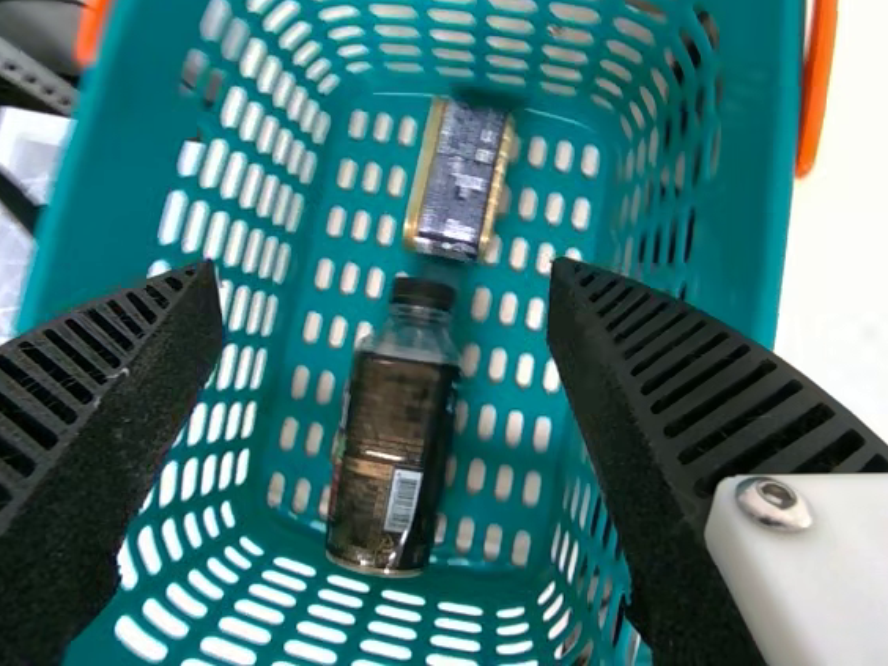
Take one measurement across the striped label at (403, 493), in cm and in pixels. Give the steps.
Physical span ≈ 3.3 cm
Endpoints: (396, 533), (408, 471)
Span in the image = √((408 - 396)² + (533 - 471)²) = 63 px
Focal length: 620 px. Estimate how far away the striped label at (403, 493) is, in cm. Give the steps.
Depth = focal length · physical span / span in the image = 620 · 3.3 / 63 = 32.5 cm
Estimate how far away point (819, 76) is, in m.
0.21
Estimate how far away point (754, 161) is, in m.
0.22
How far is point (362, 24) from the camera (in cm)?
36.9
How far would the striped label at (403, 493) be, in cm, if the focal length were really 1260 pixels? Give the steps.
Depth = focal length · physical span / span in the image = 1260 · 3.3 / 63 = 66.0 cm
